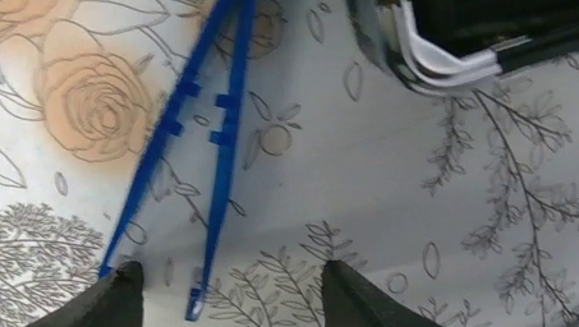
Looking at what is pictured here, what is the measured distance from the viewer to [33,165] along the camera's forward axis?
133 millimetres

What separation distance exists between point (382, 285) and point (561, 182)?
54mm

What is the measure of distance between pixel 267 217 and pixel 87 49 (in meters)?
0.061

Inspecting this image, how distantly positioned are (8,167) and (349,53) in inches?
3.48

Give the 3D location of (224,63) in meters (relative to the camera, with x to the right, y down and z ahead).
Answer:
(-0.016, -0.023, 0.131)

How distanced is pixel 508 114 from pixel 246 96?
0.216 feet

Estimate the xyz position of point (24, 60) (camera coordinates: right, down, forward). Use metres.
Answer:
(-0.062, -0.024, 0.125)

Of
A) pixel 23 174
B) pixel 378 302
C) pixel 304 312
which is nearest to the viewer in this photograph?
pixel 378 302

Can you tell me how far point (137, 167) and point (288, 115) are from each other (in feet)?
0.131

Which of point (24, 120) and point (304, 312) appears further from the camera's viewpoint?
point (304, 312)

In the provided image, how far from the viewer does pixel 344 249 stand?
15.2 cm

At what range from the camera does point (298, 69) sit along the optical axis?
134 millimetres

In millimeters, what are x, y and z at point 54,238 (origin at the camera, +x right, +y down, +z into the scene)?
(-62, 20, 140)

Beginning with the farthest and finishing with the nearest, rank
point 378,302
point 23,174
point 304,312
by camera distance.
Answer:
point 304,312 > point 23,174 > point 378,302

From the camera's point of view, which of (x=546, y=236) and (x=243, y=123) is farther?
(x=546, y=236)

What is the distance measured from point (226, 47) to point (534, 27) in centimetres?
6.4

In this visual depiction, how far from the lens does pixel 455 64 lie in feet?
0.329

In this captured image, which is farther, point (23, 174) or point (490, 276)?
point (490, 276)

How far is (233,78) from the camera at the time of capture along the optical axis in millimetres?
133

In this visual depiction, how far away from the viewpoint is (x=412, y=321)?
99mm

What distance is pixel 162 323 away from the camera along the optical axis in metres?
0.153

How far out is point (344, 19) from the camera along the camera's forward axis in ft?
0.433

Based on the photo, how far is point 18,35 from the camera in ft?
0.403
